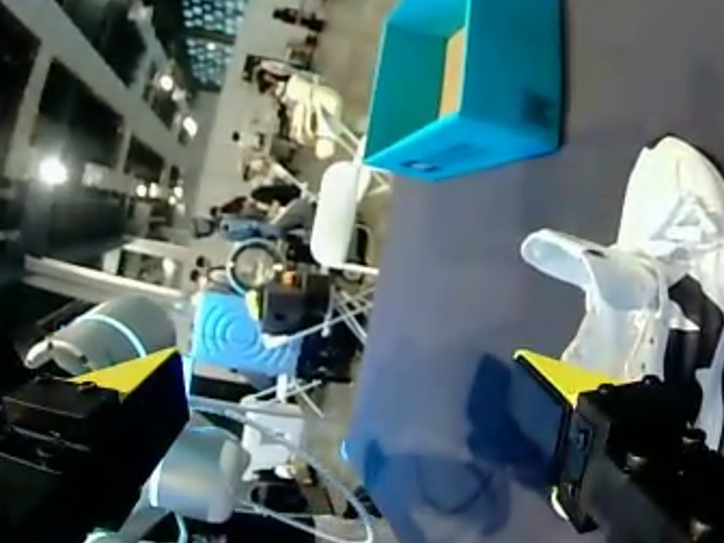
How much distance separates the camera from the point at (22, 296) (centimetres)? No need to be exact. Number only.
512
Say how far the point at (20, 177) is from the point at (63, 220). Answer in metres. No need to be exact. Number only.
1.24
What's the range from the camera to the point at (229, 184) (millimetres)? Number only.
6384
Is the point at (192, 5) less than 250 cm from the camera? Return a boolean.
false
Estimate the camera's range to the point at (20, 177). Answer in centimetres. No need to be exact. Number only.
470
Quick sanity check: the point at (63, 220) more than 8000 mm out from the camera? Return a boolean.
false
